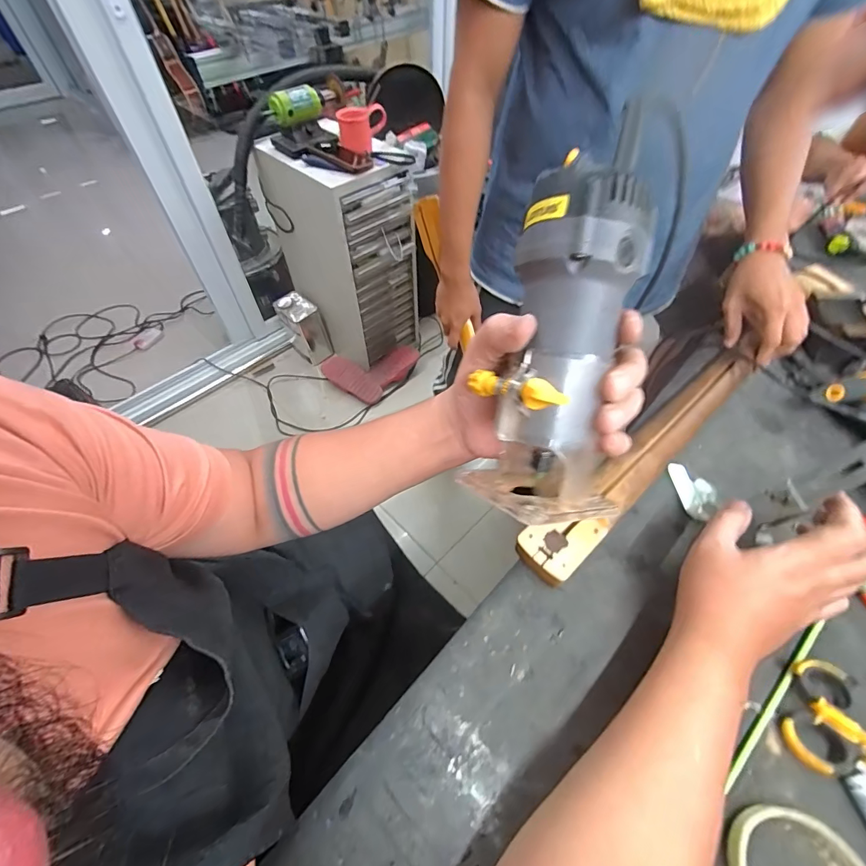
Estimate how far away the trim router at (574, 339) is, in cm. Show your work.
Edge pixels: (633, 102), (573, 522)
Actual size ≈ 27.1 cm
Size in pixels = √((633 − 573)² + (522 − 102)²) = 424 px
Focal length ≈ 400 px
Distance from the camera = focal length × actual size ÷ size in pixels = 400 × 27.1 ÷ 424 = 25.6 cm
